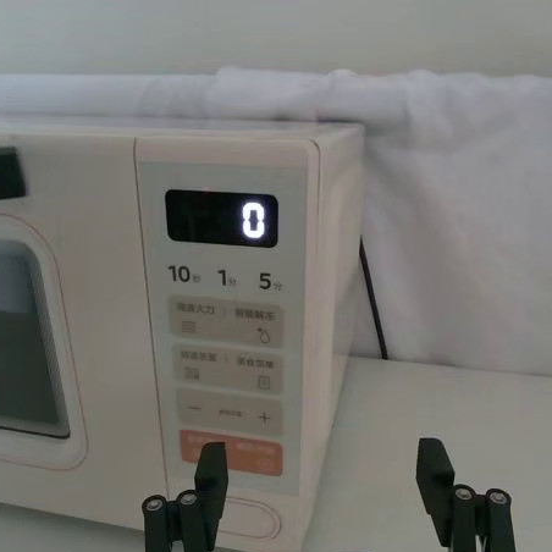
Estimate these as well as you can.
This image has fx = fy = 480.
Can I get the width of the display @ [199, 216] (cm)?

2.3 cm

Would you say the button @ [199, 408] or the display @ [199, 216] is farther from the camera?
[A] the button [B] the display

A

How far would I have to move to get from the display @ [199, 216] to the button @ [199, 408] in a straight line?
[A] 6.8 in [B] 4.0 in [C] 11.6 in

B

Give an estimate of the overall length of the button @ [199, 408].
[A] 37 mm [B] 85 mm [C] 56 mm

C

